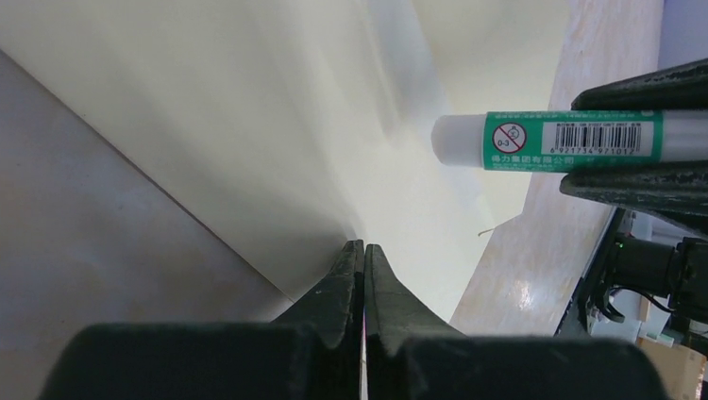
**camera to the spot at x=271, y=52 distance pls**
0.115 meters

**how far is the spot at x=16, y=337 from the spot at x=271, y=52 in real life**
0.089 meters

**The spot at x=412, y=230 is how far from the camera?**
0.181 meters

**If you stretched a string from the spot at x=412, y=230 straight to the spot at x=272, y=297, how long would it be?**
0.074 meters

